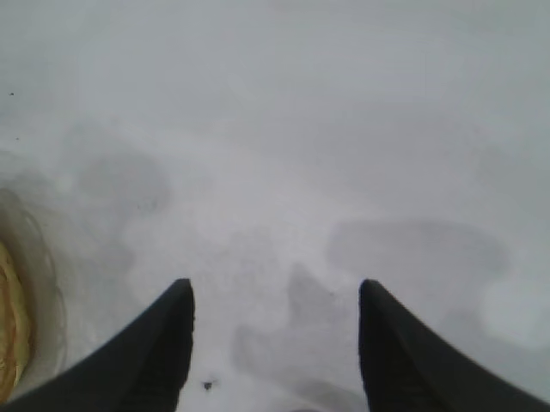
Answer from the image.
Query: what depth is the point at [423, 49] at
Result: 0.250 m
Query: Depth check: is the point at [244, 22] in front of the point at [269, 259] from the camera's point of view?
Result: no
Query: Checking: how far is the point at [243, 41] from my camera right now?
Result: 0.285 m
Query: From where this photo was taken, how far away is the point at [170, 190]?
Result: 0.276 m
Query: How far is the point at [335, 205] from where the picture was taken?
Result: 0.244 m
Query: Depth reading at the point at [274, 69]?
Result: 0.274 m
